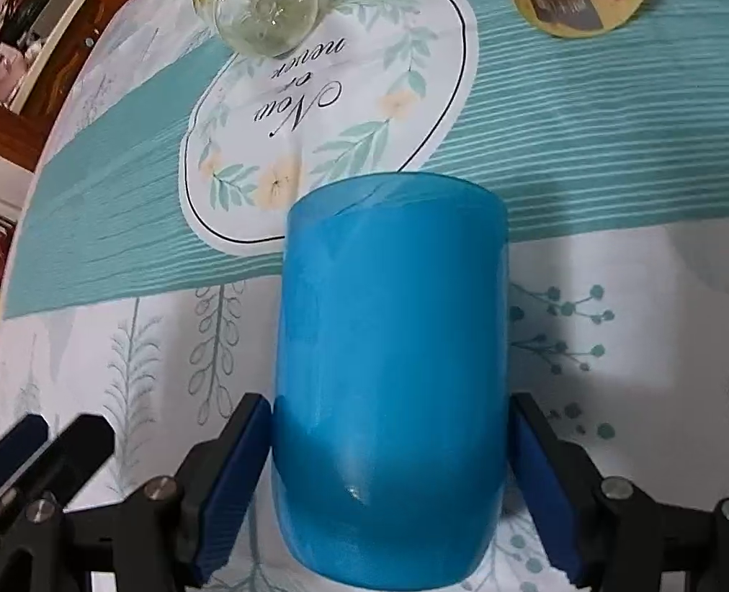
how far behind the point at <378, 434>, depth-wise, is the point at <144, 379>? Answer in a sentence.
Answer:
The point at <144, 379> is 14 cm farther back.
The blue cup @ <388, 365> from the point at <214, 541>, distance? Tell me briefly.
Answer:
roughly 5 cm
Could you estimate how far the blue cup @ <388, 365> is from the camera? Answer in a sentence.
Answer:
It's about 9 cm away.
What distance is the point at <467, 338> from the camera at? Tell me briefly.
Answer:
Roughly 10 cm from the viewpoint.
